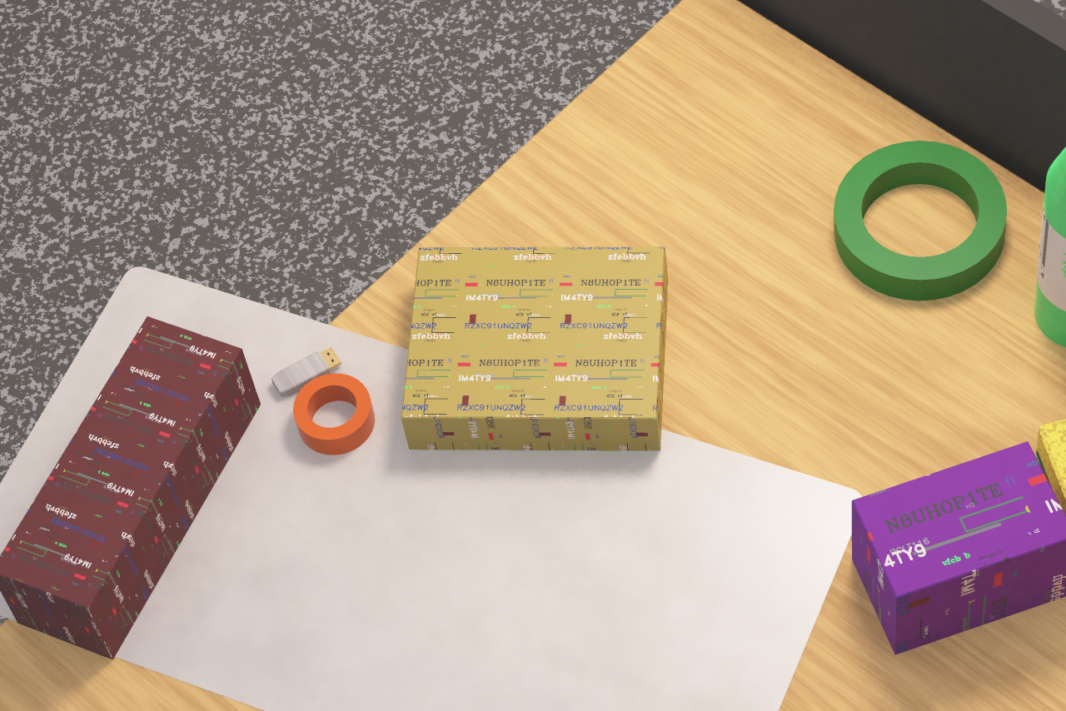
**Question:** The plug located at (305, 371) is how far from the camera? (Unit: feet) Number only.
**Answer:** 6.0

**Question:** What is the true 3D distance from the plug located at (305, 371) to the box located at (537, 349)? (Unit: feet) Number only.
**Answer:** 0.5

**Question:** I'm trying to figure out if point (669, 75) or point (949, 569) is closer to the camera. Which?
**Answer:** point (949, 569)

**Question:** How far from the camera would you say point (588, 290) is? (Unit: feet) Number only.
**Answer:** 5.9

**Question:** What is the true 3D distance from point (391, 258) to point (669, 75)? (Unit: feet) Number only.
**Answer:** 2.7

